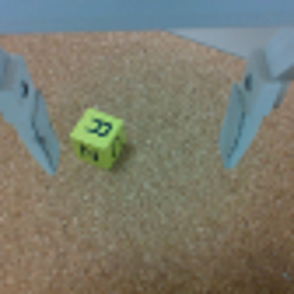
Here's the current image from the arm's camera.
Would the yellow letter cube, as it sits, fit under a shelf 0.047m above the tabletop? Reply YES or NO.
YES.
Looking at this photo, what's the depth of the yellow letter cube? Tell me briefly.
Depth: 0.307m.
